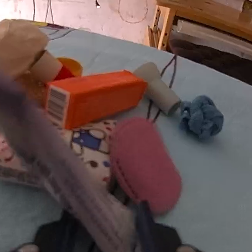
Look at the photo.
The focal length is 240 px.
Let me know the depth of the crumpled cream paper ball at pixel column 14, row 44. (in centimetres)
about 13.5 cm

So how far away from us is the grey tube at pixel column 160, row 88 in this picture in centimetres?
about 20.9 cm

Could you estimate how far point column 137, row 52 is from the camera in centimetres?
about 30.4 cm

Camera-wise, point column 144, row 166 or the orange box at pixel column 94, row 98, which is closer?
point column 144, row 166

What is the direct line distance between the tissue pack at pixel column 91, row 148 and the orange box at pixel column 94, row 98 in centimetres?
about 4.2 cm

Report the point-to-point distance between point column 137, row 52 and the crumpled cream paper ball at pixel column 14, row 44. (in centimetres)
about 19.5 cm

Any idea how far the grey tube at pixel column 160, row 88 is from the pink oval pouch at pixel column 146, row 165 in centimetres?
about 9.4 cm

